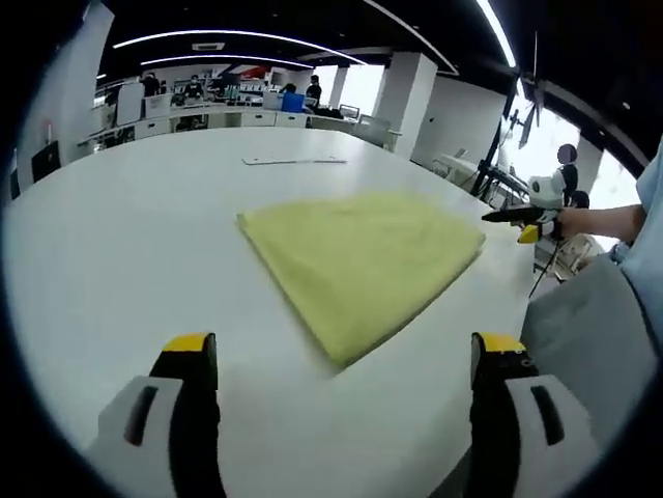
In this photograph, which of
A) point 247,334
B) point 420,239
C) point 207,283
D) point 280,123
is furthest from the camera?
point 280,123

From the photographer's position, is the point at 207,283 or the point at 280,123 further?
the point at 280,123

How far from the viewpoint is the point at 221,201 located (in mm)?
287

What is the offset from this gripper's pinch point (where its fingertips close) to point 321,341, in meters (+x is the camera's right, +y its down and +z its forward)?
(-0.013, 0.025, 0.034)

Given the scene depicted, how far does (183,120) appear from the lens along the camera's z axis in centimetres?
288.0

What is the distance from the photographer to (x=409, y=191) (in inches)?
20.45

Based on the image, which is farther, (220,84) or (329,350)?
(220,84)

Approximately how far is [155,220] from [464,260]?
1.509 feet

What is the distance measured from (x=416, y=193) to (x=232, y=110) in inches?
90.19

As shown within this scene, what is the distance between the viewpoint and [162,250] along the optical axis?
0.600 ft

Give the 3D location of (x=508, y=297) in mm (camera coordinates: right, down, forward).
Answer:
(255, 81, 255)

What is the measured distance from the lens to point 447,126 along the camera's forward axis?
3950 millimetres

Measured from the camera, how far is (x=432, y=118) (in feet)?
13.577

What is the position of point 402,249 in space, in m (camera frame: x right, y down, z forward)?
(0.083, 0.007, 0.289)

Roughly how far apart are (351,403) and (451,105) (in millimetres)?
5405

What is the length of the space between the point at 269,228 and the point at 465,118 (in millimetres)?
5095

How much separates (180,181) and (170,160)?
17.7cm

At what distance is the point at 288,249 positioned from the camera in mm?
236

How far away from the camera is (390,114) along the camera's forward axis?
3.713m

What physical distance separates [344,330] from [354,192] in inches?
11.85

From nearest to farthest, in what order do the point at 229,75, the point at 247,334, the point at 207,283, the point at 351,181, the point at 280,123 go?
1. the point at 247,334
2. the point at 207,283
3. the point at 351,181
4. the point at 280,123
5. the point at 229,75

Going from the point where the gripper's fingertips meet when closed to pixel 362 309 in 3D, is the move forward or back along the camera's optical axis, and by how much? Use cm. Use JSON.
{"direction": "forward", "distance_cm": 6.8}

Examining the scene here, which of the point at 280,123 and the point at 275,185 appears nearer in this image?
the point at 275,185

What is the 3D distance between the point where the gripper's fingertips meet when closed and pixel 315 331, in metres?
0.048

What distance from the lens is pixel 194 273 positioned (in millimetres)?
176

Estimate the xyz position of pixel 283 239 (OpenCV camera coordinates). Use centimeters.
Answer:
(-6.7, -0.6, 24.8)

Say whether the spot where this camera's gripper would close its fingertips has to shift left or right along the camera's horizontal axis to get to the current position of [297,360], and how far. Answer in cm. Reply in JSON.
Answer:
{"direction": "left", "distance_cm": 2.9}
